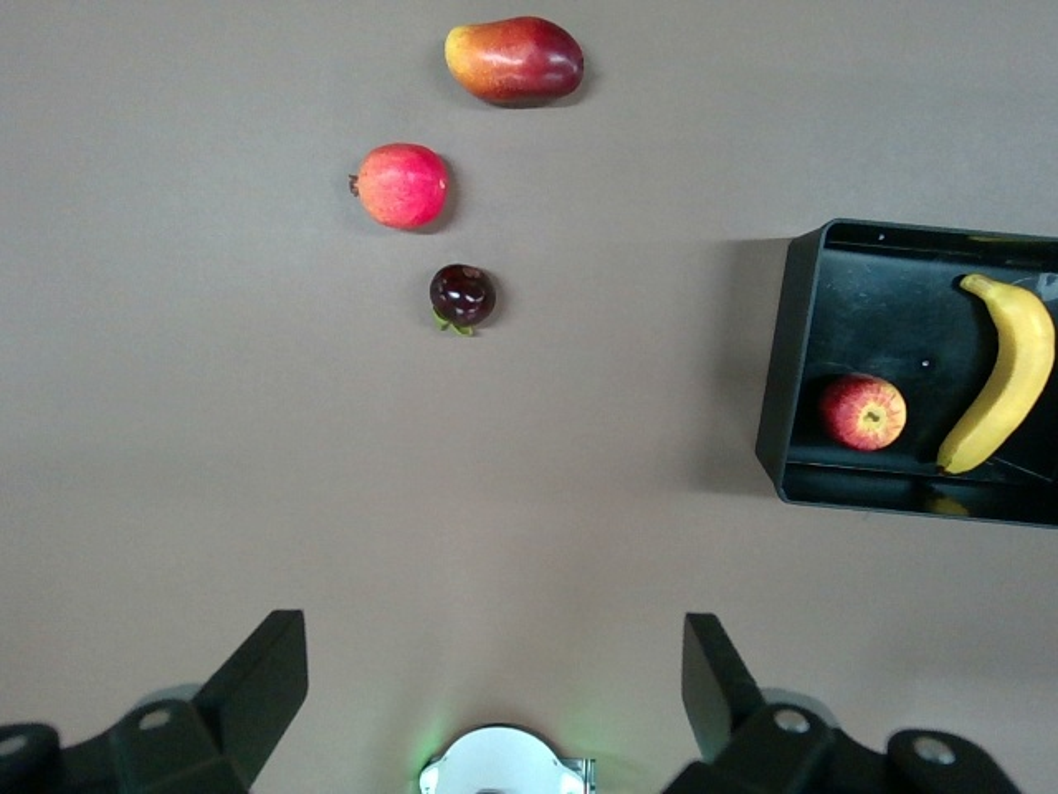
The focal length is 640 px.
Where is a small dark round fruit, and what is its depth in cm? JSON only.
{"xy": [460, 288], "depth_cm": 58.2}
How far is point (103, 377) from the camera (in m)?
0.670
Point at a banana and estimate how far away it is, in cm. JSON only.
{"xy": [1022, 321], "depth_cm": 57.8}
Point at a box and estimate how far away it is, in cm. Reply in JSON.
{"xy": [872, 301], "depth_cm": 61.6}
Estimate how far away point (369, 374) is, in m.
0.657
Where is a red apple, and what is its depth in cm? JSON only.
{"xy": [862, 406], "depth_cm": 57.3}
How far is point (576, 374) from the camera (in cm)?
64.6
